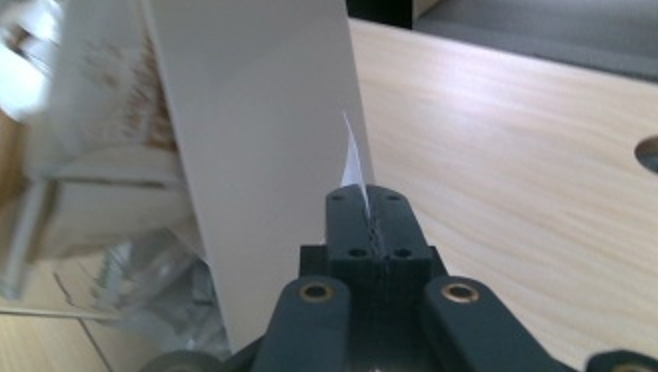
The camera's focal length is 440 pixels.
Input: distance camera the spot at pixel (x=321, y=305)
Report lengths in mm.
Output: 67 mm
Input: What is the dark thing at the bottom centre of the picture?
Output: A robot gripper
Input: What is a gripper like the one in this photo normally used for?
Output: It is used for grasping and holding objects so they can be picked up and moved.
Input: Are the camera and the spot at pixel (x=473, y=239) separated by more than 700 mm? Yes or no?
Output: no
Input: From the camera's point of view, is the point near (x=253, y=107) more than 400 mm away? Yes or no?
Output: no
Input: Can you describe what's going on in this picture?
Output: A dark gripper reaches in from the bottom of the view with its jaws closed around a thin, pale, pointed scrap. Behind it are a light wood-grain surface on the right and a plain pale panel running down the middle. The left side is blurry, with whitish items and some clear, crinkled plastic lower down.
